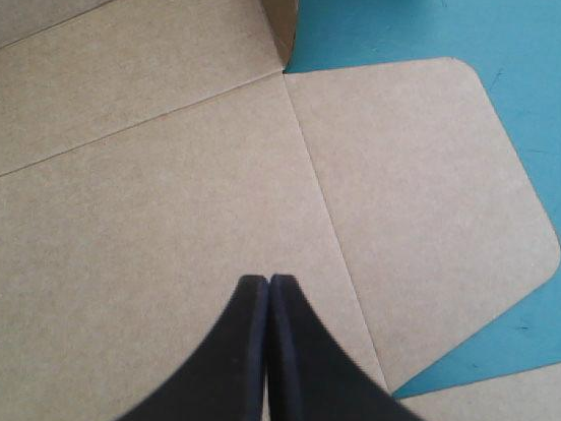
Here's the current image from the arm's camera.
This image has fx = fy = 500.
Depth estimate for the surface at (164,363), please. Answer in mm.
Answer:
Estimated at 265 mm.
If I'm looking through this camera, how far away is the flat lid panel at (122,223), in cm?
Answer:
Approximately 28.9 cm.
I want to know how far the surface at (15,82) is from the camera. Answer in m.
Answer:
0.329 m or so.
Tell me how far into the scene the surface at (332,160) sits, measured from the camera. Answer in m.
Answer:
0.274 m, roughly.
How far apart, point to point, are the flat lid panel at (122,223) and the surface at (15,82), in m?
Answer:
Roughly 0.133 m.
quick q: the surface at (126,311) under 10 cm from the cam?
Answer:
nope
